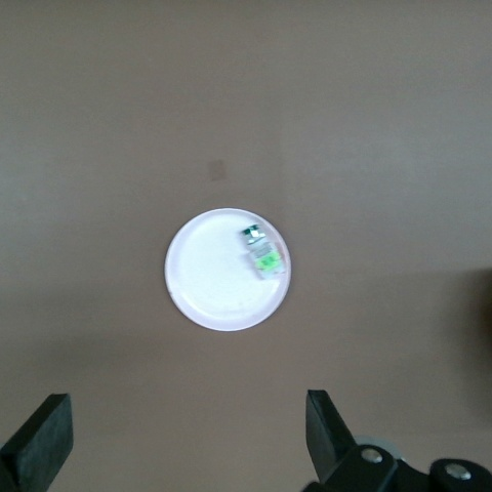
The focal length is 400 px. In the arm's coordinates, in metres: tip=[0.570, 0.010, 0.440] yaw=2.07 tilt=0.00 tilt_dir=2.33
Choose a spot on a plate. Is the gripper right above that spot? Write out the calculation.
Plate: at (214, 282)
Where the gripper would land: (210, 266)
Gap right in the picture: about 0.007 m
Gap up in the picture: about -0.025 m
Picture right, in the arm's axes = (cos(yaw), sin(yaw)) = (cos(2.07), sin(2.07)) = (-0.479, 0.878)
Picture up, in the arm's axes = (-sin(yaw), cos(yaw)) = (-0.878, -0.479)
Move = gap right * picture right + gap up * picture up = 0.007 * (-0.479, 0.878) + (-0.025) * (-0.878, -0.479) = (0.019, 0.018) m
Goal = tip + move = (0.570, 0.010) + (0.019, 0.018) = (0.589, 0.028) m
Distance to move = sqrt(0.019^2 + 0.018^2) = 0.026 m
Lined up (within 0.02 m)? 0.026 >= 0.02, so no
